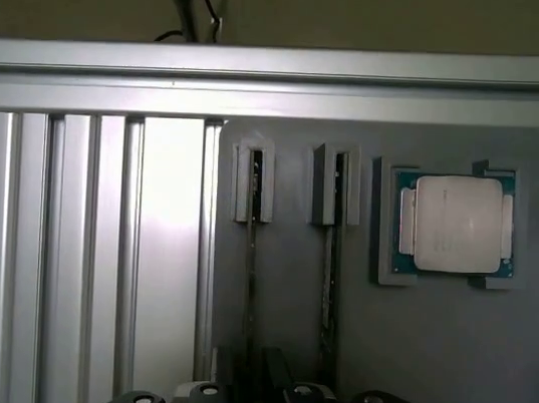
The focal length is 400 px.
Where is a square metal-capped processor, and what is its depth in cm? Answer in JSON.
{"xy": [460, 209], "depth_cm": 16.9}
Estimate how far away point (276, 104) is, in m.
0.193
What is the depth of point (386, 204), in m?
0.174
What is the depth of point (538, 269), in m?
0.181
